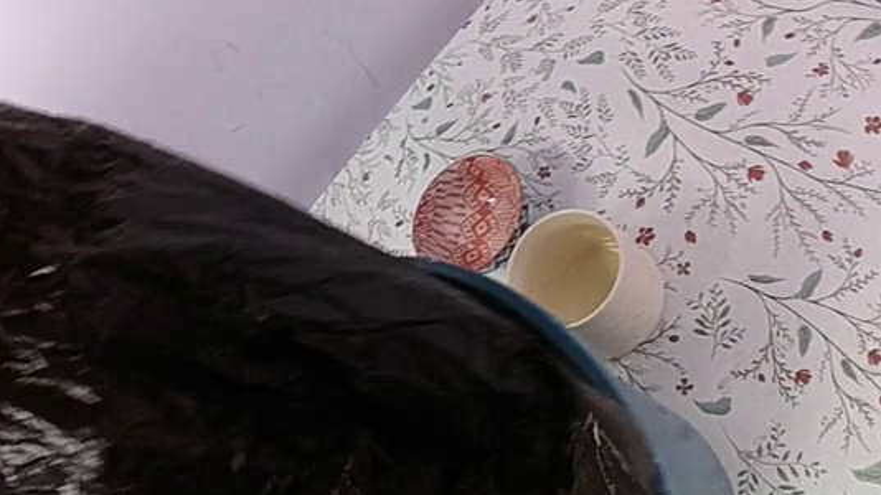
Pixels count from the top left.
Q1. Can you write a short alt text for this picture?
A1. A cream cup and a red patterned bowl sit on a floral surface beside a bin lined with a black bag.

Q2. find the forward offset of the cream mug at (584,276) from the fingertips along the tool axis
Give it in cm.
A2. 29.7 cm

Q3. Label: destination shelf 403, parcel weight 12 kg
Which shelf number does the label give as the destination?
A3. Shelf 403

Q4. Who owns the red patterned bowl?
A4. Can't tell from the photo

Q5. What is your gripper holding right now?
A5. Can't tell; no gripper is visible

